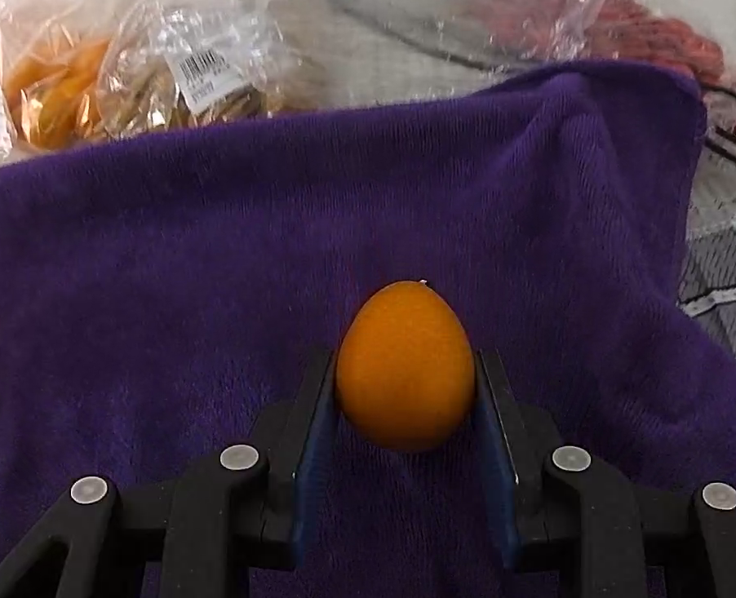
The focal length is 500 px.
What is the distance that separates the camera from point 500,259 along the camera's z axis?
0.476 feet

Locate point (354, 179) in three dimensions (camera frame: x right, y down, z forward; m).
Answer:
(-0.005, -0.041, 0.168)

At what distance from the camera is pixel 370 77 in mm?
190

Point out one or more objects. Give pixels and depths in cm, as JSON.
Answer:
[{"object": "smaller egg-shaped orange fruit", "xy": [406, 365], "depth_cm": 9.9}]

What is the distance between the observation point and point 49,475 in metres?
0.130

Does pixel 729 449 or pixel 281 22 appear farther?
pixel 281 22

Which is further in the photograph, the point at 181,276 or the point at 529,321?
the point at 181,276

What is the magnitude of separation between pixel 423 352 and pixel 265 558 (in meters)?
0.051

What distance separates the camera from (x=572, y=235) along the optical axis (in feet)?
0.425

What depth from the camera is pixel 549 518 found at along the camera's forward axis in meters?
0.067

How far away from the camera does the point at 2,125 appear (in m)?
0.218

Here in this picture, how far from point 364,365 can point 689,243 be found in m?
0.126

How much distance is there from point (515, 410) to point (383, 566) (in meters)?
0.055

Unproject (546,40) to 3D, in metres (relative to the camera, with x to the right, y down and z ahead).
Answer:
(0.072, -0.103, 0.174)

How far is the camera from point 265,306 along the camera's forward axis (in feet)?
0.508

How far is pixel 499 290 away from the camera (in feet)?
0.463

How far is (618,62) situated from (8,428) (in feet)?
0.828

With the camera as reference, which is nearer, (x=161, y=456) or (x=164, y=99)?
(x=161, y=456)
